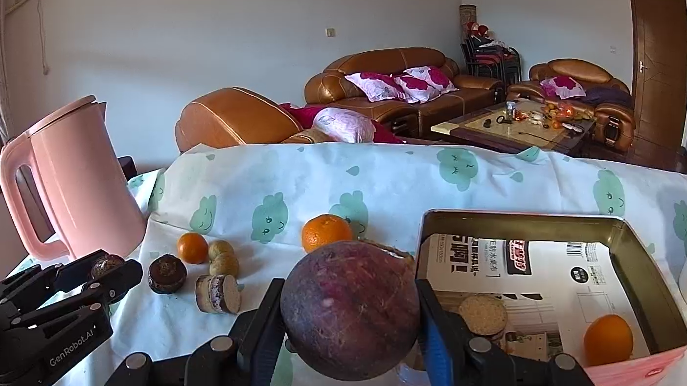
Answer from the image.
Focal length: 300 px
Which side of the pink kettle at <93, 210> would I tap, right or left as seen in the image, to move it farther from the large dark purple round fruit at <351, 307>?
right

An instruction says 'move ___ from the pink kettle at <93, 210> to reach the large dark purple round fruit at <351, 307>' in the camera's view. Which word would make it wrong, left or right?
left

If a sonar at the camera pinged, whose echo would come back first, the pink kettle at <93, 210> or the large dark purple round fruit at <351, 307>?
the large dark purple round fruit

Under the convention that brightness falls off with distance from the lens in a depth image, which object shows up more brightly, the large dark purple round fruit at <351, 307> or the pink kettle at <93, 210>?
the large dark purple round fruit

